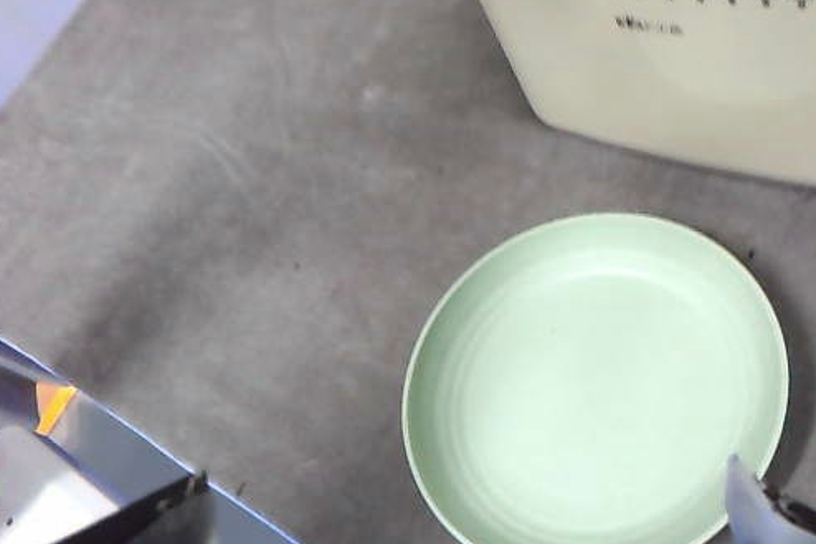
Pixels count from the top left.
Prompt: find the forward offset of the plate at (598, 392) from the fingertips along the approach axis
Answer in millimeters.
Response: About 244 mm, forward only.

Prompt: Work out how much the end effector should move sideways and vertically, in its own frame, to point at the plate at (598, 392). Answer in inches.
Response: It's 2.6 in right and 3.6 in down.

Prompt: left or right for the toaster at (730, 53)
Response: Should be right.

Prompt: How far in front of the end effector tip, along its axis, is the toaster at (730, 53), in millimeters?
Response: 227 mm along the approach axis.

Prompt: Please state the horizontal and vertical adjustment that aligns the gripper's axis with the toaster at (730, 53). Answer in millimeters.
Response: It's 109 mm right and 74 mm up.

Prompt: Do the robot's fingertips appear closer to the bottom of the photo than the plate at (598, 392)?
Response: Yes.

